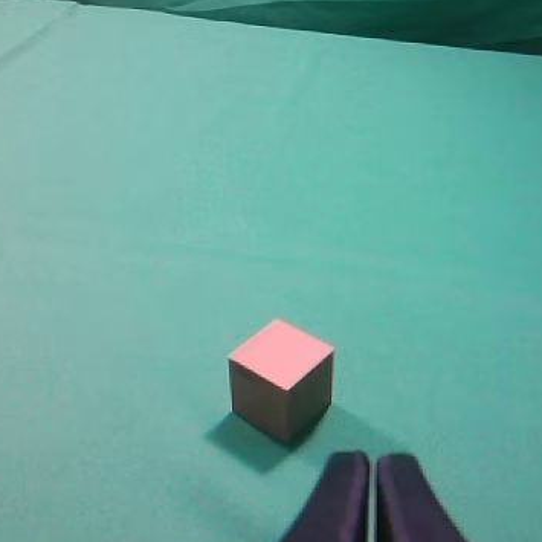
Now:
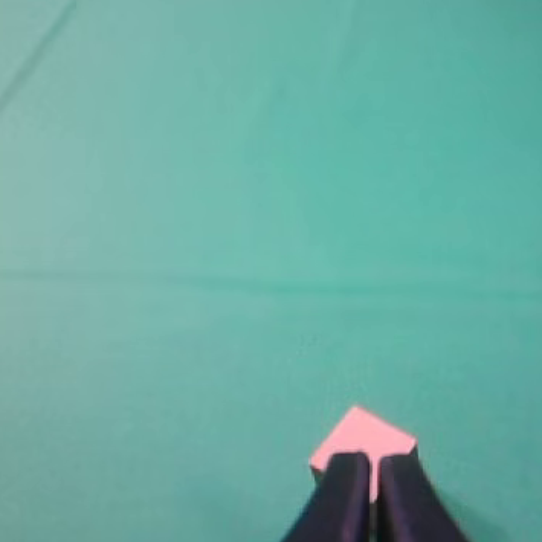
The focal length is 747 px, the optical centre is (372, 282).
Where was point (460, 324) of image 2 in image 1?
[355, 328]
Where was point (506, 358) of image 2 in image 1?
[397, 355]
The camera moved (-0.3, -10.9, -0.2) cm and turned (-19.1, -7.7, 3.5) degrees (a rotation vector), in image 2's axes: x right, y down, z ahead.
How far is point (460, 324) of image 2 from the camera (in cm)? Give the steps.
Match in image 1: (355, 328)
Lens distortion: small
Corrected for the turn = (355, 328) rotated by (19.1, 7.7, -3.5) degrees = (453, 71)
Shift in y = 71 - 324 = -253 px
Pixels from centre = 71 - 282 = -211 px
Depth = (focal length * move down - pixels from centre * move ahead) / shift = (747 * (-10.9) - (-211) * (-0.2)) / (-253) = (-8142.3 - 42.2) / (-253) = -8184.5 / (-253) = 32.3 cm
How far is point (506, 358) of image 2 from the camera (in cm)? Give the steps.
Match in image 1: (397, 355)
Lens distortion: small
Corrected for the turn = (397, 355) rotated by (19.1, 7.7, -3.5) degrees = (498, 96)
Shift in y = 96 - 358 = -262 px
Pixels from centre = 96 - 282 = -186 px
Depth = (focal length * move down - pixels from centre * move ahead) / shift = (747 * (-10.9) - (-186) * (-0.2)) / (-262) = (-8142.3 - 37.2) / (-262) = -8179.5 / (-262) = 31.2 cm
